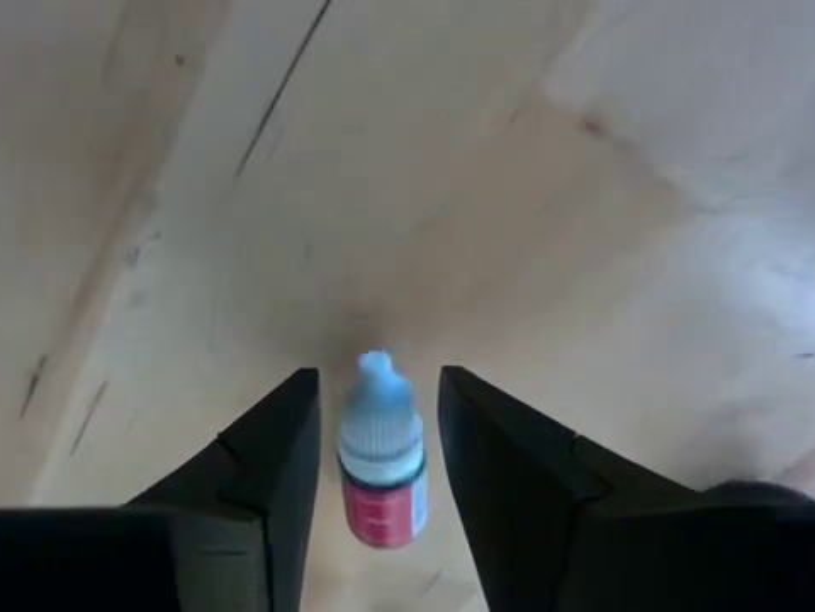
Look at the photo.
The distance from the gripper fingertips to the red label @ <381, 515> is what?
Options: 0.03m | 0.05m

0.03m

